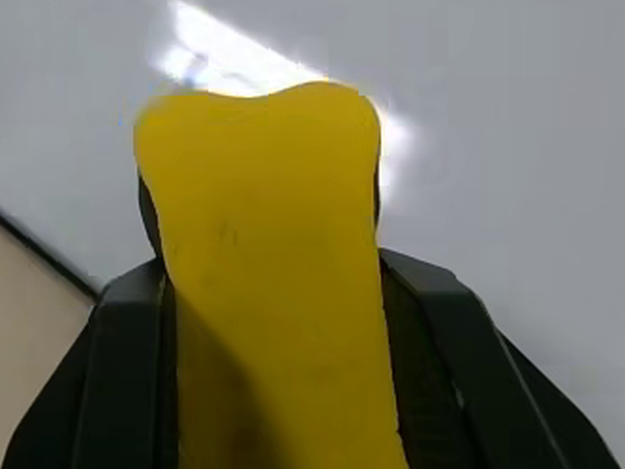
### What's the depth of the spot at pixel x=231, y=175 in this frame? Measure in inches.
About 3.7 inches.

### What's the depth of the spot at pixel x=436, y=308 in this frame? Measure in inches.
About 3.2 inches.

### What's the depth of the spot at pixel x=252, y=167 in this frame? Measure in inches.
About 3.7 inches.

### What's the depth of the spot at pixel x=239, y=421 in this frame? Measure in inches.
About 3.3 inches.

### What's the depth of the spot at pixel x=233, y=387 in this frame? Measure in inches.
About 3.3 inches.

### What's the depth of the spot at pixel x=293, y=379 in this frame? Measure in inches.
About 3.4 inches.

